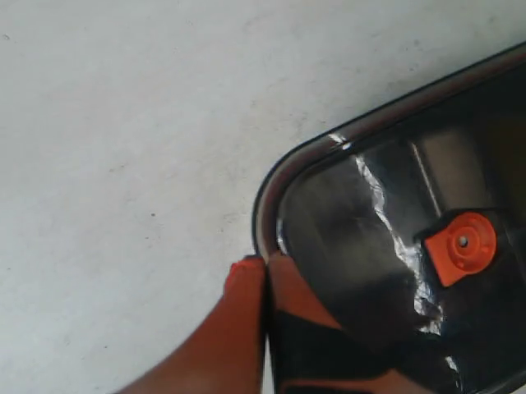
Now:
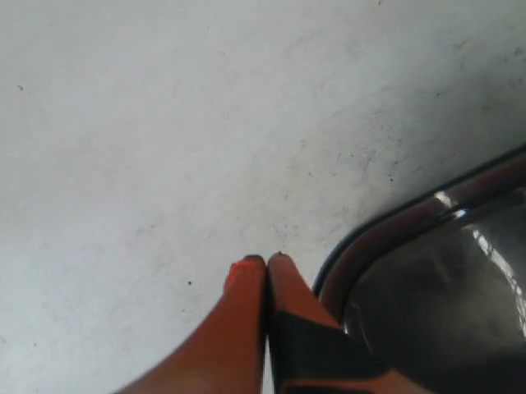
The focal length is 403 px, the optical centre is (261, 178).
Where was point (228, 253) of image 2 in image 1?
[187, 190]
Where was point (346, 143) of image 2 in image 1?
[286, 104]
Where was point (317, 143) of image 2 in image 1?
[264, 103]
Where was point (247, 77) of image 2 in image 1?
[208, 44]
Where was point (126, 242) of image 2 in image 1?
[97, 178]
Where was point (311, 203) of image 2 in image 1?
[257, 151]
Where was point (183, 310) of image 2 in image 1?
[146, 237]
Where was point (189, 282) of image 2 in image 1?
[152, 214]
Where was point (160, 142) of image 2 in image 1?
[130, 93]
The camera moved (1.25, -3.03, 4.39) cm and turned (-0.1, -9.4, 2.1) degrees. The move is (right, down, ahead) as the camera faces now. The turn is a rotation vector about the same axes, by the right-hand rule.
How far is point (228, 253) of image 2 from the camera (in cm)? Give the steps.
Same point in image 1: (187, 190)
Lens distortion: small
Without the rotation = (187, 190) rotated by (0.1, 9.4, -2.1) degrees = (254, 191)
Parallax in y = 191 - 253 = -62 px
Pixels from centre = 191 - 178 = 13 px
Depth = (focal length × move down - pixels from centre × move ahead) / parallax = (403 × (-3.03) - 13 × 4.39) / (-62) = (-1221.09 - 57.07) / (-62) = -1278.16 / (-62) = 20.6 cm
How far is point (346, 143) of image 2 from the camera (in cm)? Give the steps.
Same point in image 1: (286, 104)
Lens distortion: small
Without the rotation = (286, 104) rotated by (0.1, 9.4, -2.1) degrees = (351, 99)
Parallax in y = 99 - 143 = -44 px
Pixels from centre = 99 - 178 = -79 px
Depth = (focal length × move down - pixels from centre × move ahead) / parallax = (403 × (-3.03) - (-79) × 4.39) / (-44) = (-1221.09 - (-346.81)) / (-44) = -874.28 / (-44) = 19.9 cm
